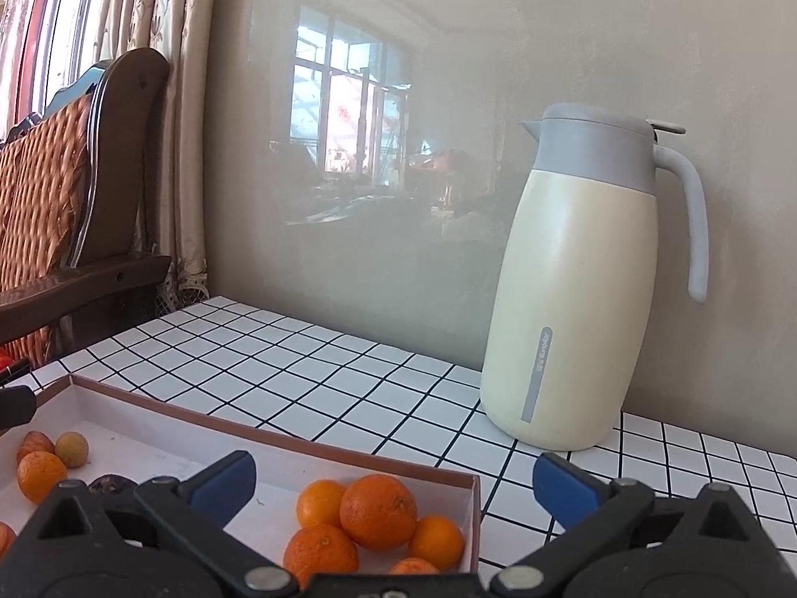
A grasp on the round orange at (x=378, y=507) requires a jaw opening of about 1.6 inches.
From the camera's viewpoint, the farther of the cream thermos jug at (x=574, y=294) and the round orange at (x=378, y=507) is the cream thermos jug.
